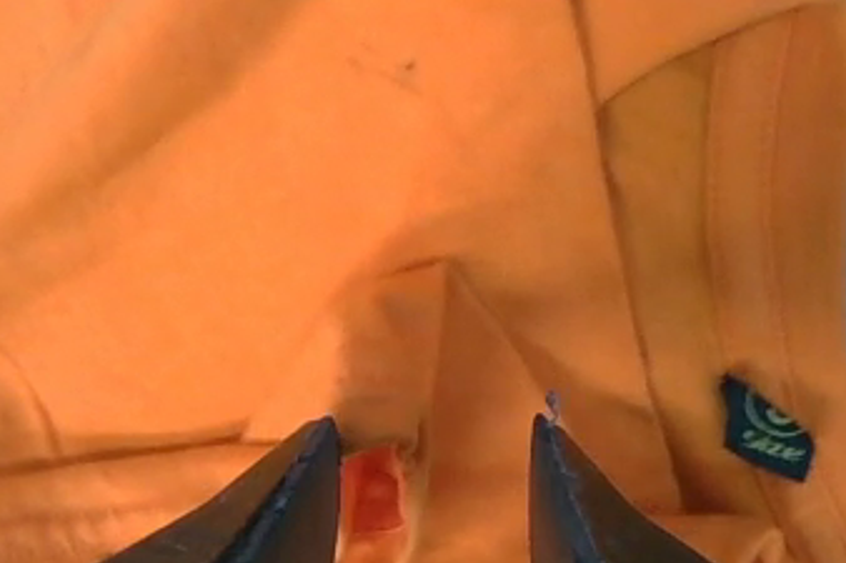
**What's the biggest dimension of the black label?**
I make the black label about 0.018 meters.

**How wide should I open the fingers to get around the black label?**
Looks like 0.011 meters.

**Depth estimate for the orange cloth, please.**
Roughly 0.164 meters.

**Estimate how far from the lens the black label is.**
Looks like 0.174 meters.

